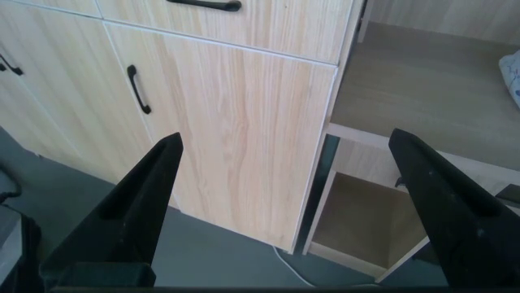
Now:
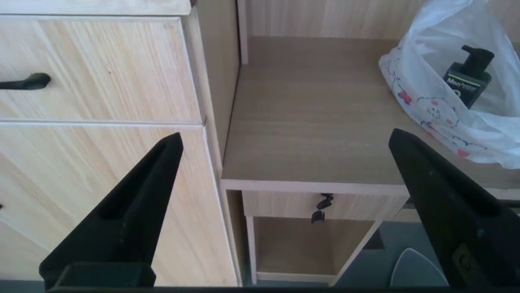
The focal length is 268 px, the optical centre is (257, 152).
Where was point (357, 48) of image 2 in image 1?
[477, 48]
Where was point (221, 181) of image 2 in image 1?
[328, 124]
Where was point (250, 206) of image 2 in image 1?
[340, 159]
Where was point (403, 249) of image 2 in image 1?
hidden
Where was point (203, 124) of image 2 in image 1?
[337, 65]
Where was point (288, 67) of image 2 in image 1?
[400, 52]
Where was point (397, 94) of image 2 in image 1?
[515, 91]
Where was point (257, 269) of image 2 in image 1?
[313, 239]
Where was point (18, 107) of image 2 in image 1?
[206, 27]
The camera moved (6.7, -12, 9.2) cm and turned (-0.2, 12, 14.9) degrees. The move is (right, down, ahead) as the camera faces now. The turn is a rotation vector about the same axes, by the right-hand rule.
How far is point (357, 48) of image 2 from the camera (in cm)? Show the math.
Match in image 1: (477, 48)
Lens distortion: small
With the camera's turn undone = (477, 48) rotated by (0.2, -12, -14.9) degrees = (368, 19)
Shift in y = 19 − 48 = -29 px
Pixels from centre = 19 − 152 = -133 px
Depth = (focal length × move down − pixels from centre × move ahead) / shift = (268 × (-12) − (-133) × 9.2) / (-29) = (-3216 − (-1223.6)) / (-29) = -1992.4 / (-29) = 68.7 cm
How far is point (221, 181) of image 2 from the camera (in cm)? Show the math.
Match in image 1: (328, 124)
Lens distortion: small
With the camera's turn undone = (328, 124) rotated by (0.2, -12, -14.9) degrees = (262, 114)
Shift in y = 114 − 181 = -67 px
Pixels from centre = 114 − 152 = -38 px
Depth = (focal length × move down − pixels from centre × move ahead) / shift = (268 × (-12) − (-38) × 9.2) / (-67) = (-3216 − (-349.6)) / (-67) = -2866.4 / (-67) = 42.8 cm
